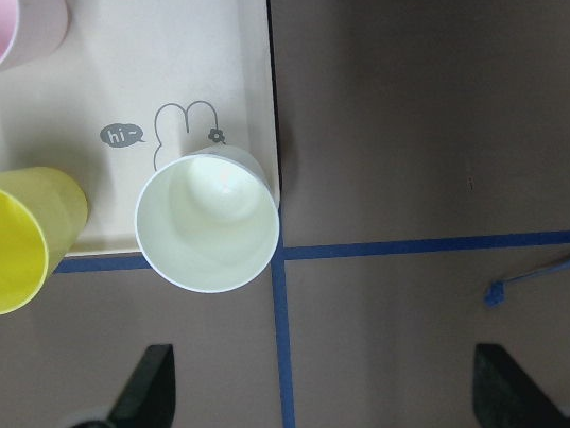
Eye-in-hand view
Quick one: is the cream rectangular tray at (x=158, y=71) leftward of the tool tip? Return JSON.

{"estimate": true}

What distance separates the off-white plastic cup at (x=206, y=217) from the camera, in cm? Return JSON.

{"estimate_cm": 34.6}

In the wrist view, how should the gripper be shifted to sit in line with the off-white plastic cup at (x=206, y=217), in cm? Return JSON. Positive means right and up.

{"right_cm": -7.3, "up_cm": 0.8}

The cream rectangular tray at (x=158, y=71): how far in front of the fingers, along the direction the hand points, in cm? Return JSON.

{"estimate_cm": 17.2}

